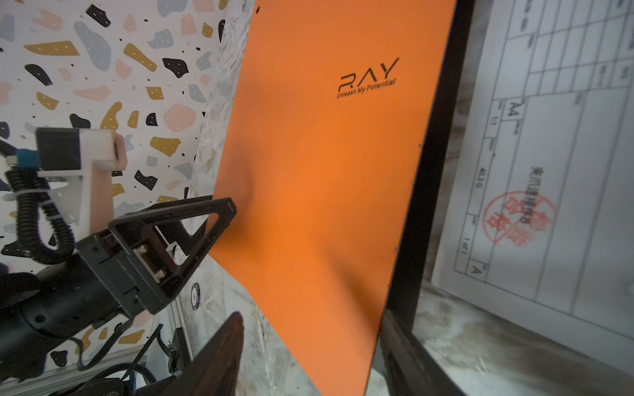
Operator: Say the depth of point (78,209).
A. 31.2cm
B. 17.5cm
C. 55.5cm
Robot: B
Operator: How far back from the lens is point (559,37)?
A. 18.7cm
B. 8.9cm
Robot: B
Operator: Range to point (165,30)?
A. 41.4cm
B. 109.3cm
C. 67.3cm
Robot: A
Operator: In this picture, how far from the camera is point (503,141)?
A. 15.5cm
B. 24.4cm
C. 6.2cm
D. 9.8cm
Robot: D
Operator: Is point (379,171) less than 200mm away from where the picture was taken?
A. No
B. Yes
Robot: B
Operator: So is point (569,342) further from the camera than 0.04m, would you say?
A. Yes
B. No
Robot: A
